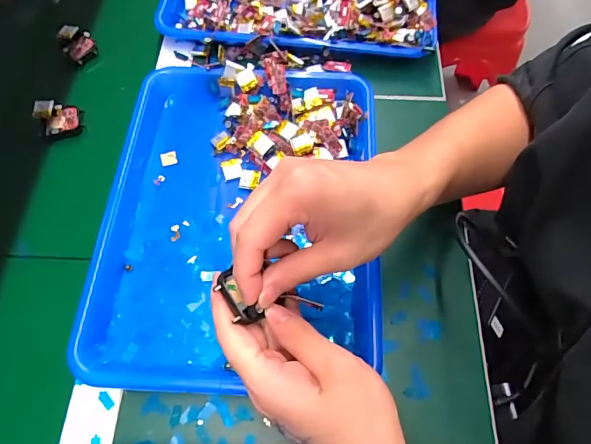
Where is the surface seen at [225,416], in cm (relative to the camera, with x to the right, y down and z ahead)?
(-5.7, 15.6, 34.4)

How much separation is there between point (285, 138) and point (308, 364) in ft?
0.854

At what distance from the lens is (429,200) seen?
0.916 ft

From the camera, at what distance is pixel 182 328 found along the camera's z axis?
367 millimetres

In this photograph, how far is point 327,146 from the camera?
43.3cm

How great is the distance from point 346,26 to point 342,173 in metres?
0.325

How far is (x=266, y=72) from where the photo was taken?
0.452 m

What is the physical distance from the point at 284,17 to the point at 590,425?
0.507m

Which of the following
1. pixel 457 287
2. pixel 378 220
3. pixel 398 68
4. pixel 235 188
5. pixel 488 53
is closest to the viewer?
pixel 378 220

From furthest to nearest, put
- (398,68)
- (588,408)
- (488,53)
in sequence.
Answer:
(488,53) > (398,68) > (588,408)

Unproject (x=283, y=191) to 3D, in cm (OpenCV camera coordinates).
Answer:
(-0.6, -1.7, 23.5)

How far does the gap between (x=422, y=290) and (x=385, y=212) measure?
162mm

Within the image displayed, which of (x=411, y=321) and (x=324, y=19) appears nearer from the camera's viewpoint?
(x=411, y=321)

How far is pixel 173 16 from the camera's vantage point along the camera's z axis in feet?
1.719

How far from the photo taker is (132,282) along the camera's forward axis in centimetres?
38.6

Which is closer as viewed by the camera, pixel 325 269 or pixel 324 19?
pixel 325 269

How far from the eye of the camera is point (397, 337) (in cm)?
37.0

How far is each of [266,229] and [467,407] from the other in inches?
9.38

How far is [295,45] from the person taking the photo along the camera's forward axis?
0.486m

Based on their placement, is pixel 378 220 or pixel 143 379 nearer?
pixel 378 220

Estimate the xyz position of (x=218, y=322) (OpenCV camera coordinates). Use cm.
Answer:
(-4.6, 6.0, 25.5)

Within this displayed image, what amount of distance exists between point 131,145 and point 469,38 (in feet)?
2.687

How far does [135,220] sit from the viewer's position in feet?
1.355
